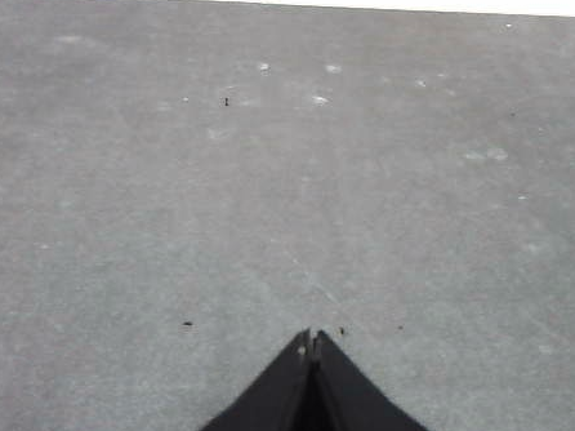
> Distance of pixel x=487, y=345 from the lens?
About 26.9 centimeters.
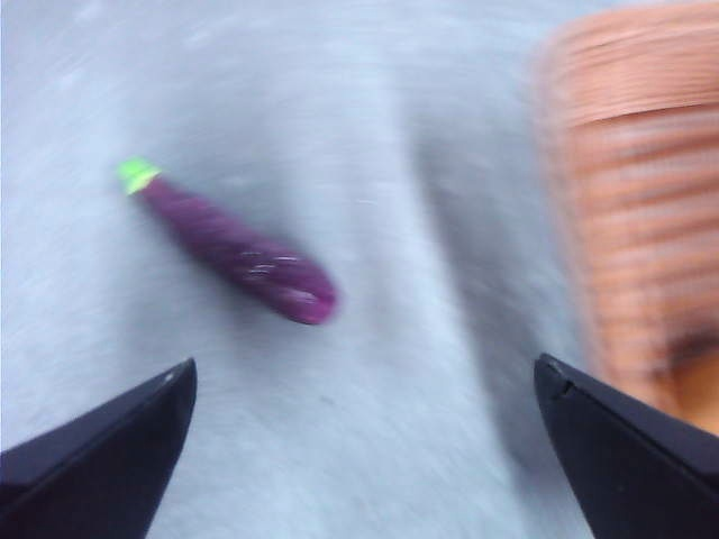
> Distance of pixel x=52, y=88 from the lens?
About 36.8 centimeters.
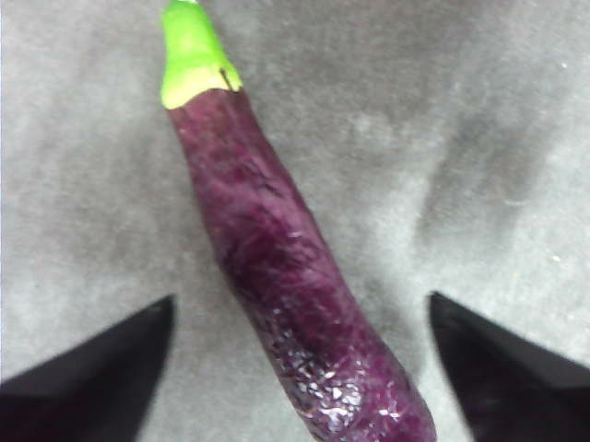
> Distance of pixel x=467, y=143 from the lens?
About 16.4 centimeters.
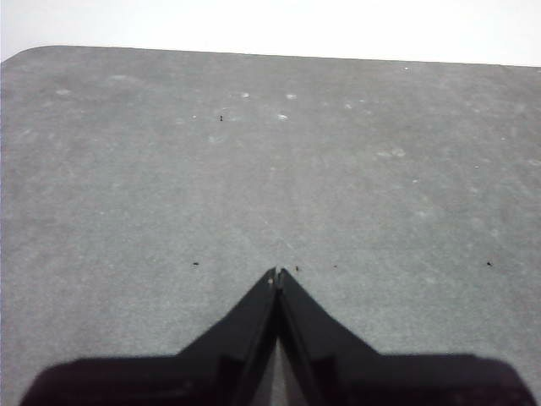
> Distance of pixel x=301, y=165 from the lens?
About 39.3 centimeters.
